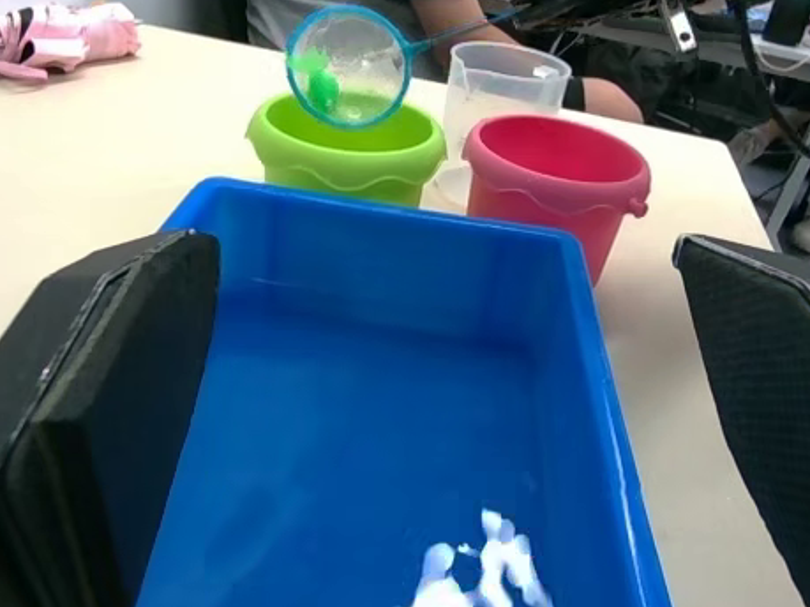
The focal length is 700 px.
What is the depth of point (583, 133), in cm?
39.0
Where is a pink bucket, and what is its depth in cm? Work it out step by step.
Location: (519, 182)
Opposite edges: (469, 135), (622, 220)
Apparent size = √((622 − 469)² + (220 − 135)²) = 175 px
Actual size ≈ 9.8 cm
Distance from the camera = focal length × actual size / apparent size = 700 × 9.8 / 175 = 39.2 cm
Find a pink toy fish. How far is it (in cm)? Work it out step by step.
Location: (36, 41)
Opposite edges: (39, 6), (52, 70)
Apparent size = √((52 − 39)² + (70 − 6)²) = 65 px
Actual size ≈ 6.1 cm
Distance from the camera = focal length × actual size / apparent size = 700 × 6.1 / 65 = 65.7 cm
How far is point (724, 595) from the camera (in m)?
0.254
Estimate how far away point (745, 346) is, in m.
0.082
